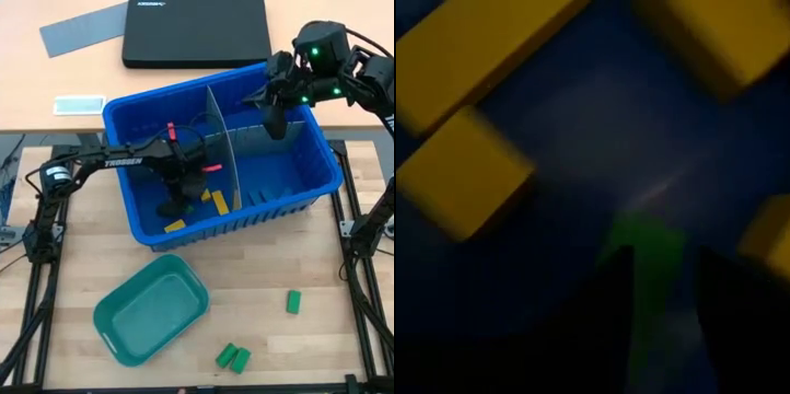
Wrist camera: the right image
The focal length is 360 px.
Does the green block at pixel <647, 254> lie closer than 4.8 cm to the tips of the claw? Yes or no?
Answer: yes
